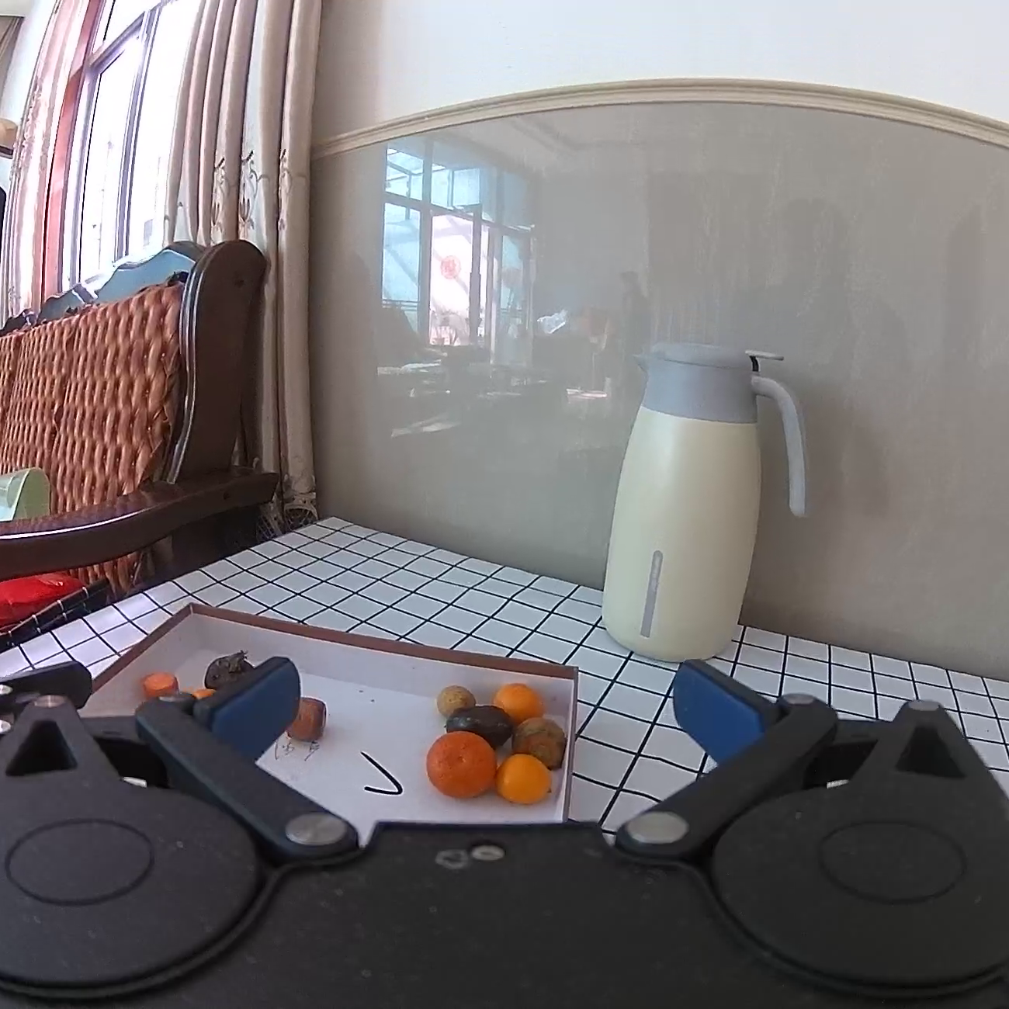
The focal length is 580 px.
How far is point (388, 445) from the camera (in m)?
0.781
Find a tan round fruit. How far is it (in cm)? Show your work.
Position in the image: (539, 737)
Opposite edges: (516, 728), (565, 751)
Apparent span = √((565 - 516)² + (751 - 728)²) = 54 px
True span ≈ 3.6 cm
Depth = focal length · true span / apparent span = 580 · 3.6 / 54 = 38.7 cm
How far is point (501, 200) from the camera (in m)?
0.601
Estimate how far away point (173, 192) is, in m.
0.769
